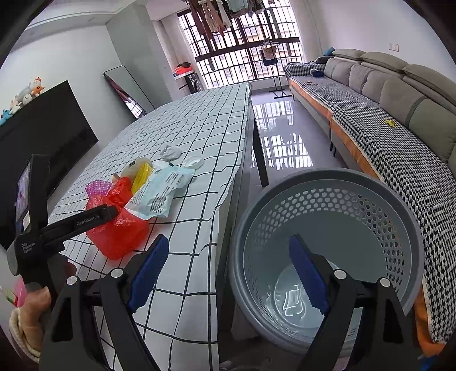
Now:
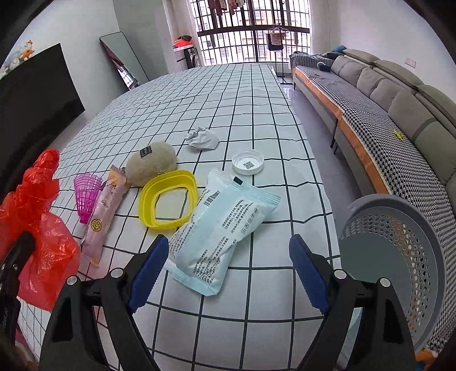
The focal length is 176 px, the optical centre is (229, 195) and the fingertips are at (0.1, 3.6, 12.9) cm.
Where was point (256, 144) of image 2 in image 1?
[205, 150]
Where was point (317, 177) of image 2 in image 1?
[237, 163]
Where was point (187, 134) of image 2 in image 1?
[161, 151]
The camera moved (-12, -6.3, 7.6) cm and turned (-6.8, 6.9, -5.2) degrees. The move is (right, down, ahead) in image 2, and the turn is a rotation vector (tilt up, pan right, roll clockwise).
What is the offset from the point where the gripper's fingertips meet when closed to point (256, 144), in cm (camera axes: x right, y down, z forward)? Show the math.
In image 1: (205, 150)
Lens distortion: small
With the camera's turn undone = (205, 150) rotated by (6.8, -6.9, 5.2) degrees = (187, 122)
Disparity in x = 187 − 256 = -69 px
Pixels from centre = 187 − 229 = -42 px
Depth = (focal length × move right − pixels from centre × move ahead) / disparity = (176 × (-12) − (-42) × 7.6) / (-69) = (-2112 − (-319.2)) / (-69) = -1792.8 / (-69) = 26.0 cm
Right of the camera ≈ 4.1 cm
Down from the camera ≈ -7.7 cm
Offset = (right, down, depth) − fingertips = (4.1, -7.7, 26.0) − (0.1, 3.6, 12.9) = (4.0, -11.3, 13.1) cm
Would closing now pinch that exact spot? no
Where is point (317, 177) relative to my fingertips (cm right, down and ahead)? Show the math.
In image 1: (237, 163)
Lens distortion: too large to triangulate
Depth by eye ≈ 19.2 cm
Right of the camera ≈ 10.7 cm
Down from the camera ≈ -2.1 cm
Offset = (right, down, depth) − fingertips = (10.7, -2.1, 19.2) − (0.1, 3.6, 12.9) = (10.6, -5.7, 6.3) cm
Would closing now pinch that exact spot? no
